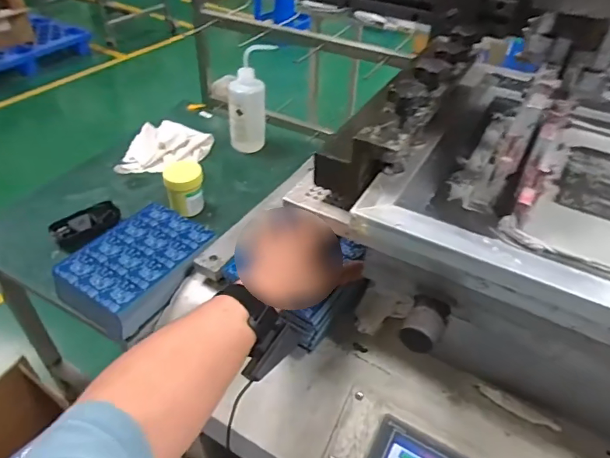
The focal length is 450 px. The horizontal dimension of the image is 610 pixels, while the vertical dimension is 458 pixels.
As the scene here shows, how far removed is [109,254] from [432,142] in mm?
461

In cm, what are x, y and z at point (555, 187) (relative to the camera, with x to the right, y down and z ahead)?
(26.1, -4.4, 48.6)

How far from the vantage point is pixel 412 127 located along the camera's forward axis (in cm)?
43.3

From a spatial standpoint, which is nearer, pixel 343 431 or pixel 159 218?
pixel 343 431

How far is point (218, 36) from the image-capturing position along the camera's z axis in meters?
1.61

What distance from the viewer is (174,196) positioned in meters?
0.77

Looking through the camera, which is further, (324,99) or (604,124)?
(324,99)

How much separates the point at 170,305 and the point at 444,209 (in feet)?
1.32

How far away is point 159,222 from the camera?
69.7 centimetres

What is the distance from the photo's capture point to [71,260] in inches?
24.24

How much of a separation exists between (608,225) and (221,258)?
45.4 centimetres

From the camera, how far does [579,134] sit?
56.0cm

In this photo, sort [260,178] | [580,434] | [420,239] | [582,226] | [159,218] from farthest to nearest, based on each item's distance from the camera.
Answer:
[260,178]
[159,218]
[580,434]
[582,226]
[420,239]

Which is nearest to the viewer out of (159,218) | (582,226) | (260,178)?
(582,226)

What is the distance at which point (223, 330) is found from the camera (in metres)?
0.42

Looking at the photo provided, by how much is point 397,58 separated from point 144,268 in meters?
0.99

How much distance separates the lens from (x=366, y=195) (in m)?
0.43

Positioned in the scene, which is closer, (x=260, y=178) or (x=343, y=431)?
(x=343, y=431)

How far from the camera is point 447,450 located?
20.22 inches

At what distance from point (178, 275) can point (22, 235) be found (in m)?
0.31

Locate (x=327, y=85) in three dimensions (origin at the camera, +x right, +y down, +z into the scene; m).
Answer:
(0.107, -0.684, 2.183)

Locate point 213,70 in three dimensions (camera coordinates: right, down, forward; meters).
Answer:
(-0.335, -0.579, 1.647)

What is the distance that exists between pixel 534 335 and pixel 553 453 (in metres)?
0.16
